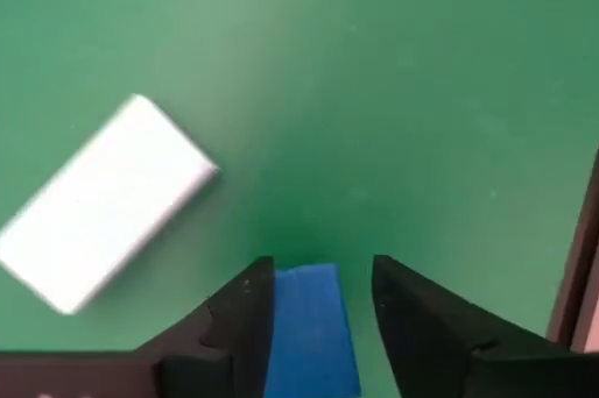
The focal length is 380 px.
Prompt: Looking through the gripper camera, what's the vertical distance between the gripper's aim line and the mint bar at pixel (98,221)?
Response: up 1.9 cm

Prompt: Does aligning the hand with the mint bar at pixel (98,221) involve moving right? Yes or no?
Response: no

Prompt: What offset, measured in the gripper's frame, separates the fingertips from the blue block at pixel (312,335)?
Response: left 0.3 cm; down 0.9 cm; back 1.4 cm

